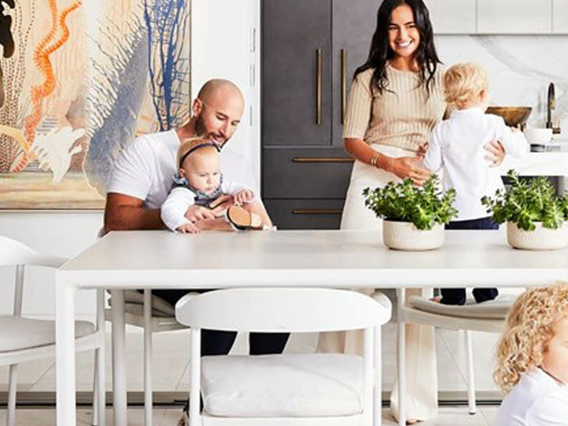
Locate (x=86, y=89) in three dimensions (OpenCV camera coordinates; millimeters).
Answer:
(-889, -556, 5436)

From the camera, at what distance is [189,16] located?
543 cm

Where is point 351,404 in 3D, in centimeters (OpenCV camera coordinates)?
(14, 40, 251)

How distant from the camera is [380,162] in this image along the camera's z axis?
3995 mm

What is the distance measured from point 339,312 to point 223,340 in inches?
48.9

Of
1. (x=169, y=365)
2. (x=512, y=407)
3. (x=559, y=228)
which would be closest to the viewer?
(x=512, y=407)

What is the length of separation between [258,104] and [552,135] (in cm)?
167

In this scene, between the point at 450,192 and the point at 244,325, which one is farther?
the point at 450,192

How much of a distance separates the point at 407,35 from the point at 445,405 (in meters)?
1.27

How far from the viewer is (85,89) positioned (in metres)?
5.44

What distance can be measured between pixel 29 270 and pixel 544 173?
7.77 feet

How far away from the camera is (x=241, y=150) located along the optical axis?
5.57 m

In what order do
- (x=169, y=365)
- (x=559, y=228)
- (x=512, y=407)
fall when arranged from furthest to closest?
(x=169, y=365) → (x=559, y=228) → (x=512, y=407)

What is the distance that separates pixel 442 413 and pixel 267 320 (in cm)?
177

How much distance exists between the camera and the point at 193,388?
7.97 ft

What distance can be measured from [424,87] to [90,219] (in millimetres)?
2059

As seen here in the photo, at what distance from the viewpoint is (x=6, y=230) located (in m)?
5.50

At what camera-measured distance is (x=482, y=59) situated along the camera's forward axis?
6824 mm

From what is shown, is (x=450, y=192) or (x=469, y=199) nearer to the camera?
(x=450, y=192)

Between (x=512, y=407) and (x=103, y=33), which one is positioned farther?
(x=103, y=33)

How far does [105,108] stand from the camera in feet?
17.9

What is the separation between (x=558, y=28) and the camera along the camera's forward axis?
657 centimetres

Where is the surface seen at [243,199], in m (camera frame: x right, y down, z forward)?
(-0.12, -0.04, 3.49)
